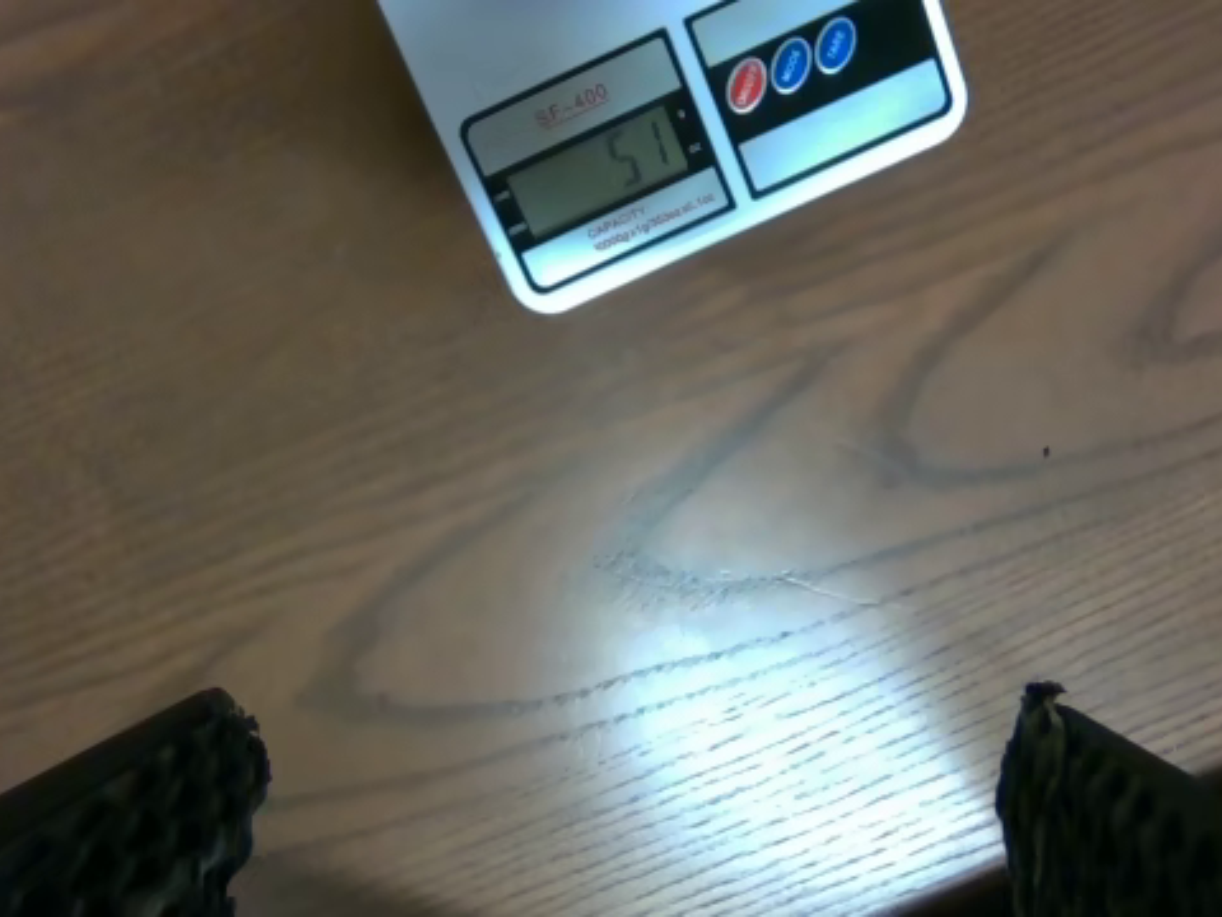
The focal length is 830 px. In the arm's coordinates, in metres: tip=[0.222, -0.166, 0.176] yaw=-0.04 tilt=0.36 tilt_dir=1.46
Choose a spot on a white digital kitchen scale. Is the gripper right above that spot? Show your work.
White digital kitchen scale: pixel (647, 118)
Where the gripper would land: (621, 507)
Offset right in the image ≈ 0.007 m
Offset up in the image ≈ 0.121 m
Image right, in the arm's axes = (cos(yaw), sin(yaw)) = (cos(-0.04), sin(-0.04)) = (0.999, -0.040)
Image up, in the arm's axes = (-sin(yaw), cos(yaw)) = (0.040, 0.999)
Move = offset right * image right + offset up * image up = 0.007 * (0.999, -0.040) + 0.121 * (0.040, 0.999) = (0.012, 0.121) m
Target = tip + move = (0.222, -0.166) + (0.012, 0.121) = (0.234, -0.045) m
Distance to move = sqrt(0.012^2 + 0.121^2) = 0.122 m
Lined up (within 0.02 m)? 0.122 >= 0.02, so no
